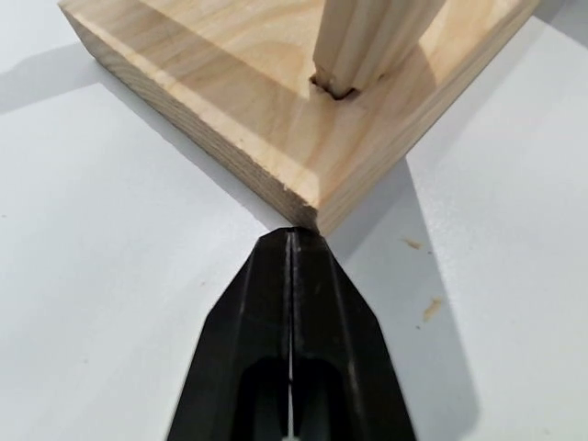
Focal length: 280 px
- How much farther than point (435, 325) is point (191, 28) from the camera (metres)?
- approximately 0.029m
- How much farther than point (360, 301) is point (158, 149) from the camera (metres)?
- approximately 0.056m
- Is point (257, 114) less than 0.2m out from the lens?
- yes
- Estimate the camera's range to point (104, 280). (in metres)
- approximately 0.095m
